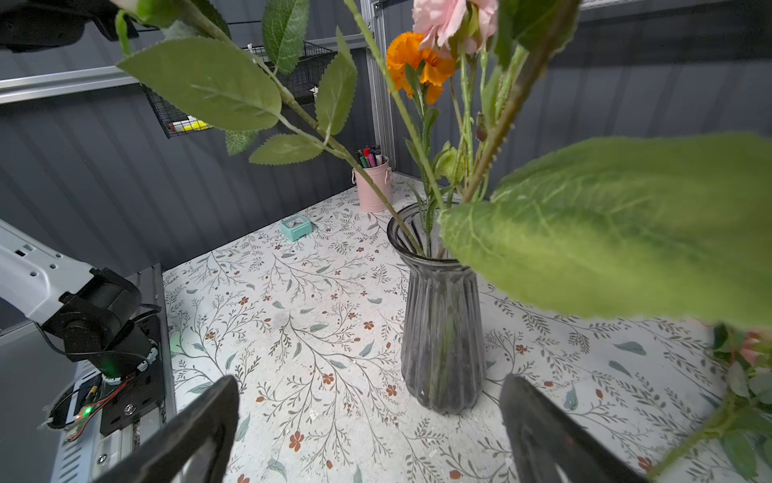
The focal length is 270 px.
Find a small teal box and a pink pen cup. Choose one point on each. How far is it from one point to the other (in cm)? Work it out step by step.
Small teal box: at (296, 225), depth ≈ 67.6 cm
Pink pen cup: at (371, 203), depth ≈ 72.6 cm
Gap across the image ≈ 19.5 cm
Depth gap = 72.6 - 67.6 = 5.0 cm
Total distance = √(gap across the image² + depth gap²) = √(19.5² + 5.0²) = 20.1 cm
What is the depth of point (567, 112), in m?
0.522
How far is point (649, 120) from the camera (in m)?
0.440
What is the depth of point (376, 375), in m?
0.366
